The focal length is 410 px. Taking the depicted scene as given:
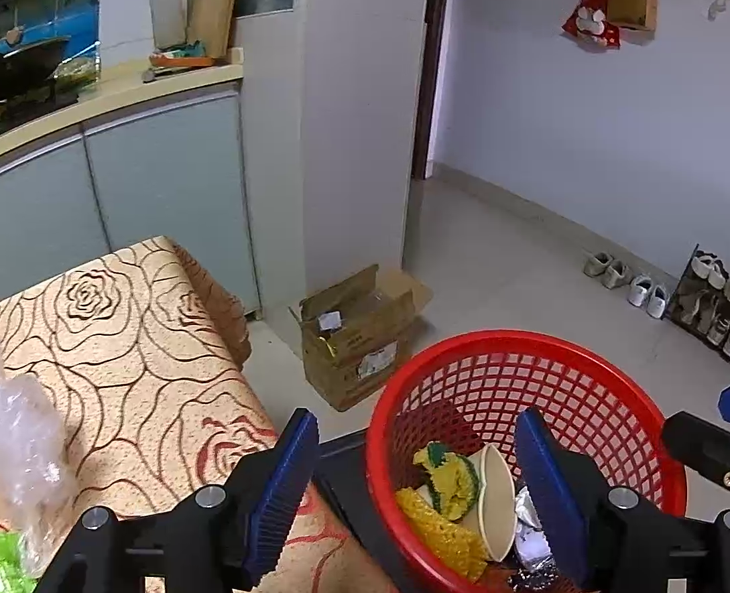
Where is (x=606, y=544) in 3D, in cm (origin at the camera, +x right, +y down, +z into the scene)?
(4.4, 4.7, 5.7)

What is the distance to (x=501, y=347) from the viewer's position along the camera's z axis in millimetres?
290

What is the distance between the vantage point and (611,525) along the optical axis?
0.061 metres

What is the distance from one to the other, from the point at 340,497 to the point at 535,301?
1252 mm

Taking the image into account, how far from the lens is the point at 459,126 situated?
6.828 feet

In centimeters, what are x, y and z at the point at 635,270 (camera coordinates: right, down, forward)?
(119.6, -13.1, 155.6)

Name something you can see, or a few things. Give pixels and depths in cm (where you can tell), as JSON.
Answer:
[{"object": "open cardboard box", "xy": [357, 334], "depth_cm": 93.7}, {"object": "beige paper cup", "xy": [498, 501], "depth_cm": 27.0}, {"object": "gold rose-patterned cloth", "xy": [133, 340], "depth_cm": 26.6}, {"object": "red mesh basket", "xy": [588, 380]}]

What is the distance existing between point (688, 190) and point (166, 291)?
1805 millimetres

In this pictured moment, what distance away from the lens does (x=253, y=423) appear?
0.218m

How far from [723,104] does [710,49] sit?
0.229 m

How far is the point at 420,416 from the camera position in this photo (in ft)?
0.932

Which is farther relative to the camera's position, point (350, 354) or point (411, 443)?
point (350, 354)

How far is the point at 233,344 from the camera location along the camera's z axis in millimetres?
545

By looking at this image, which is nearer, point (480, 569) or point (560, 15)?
point (480, 569)

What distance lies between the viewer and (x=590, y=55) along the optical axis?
1.360m

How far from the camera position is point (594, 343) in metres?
1.245

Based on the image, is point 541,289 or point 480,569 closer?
point 480,569

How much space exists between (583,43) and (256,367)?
5.923 feet
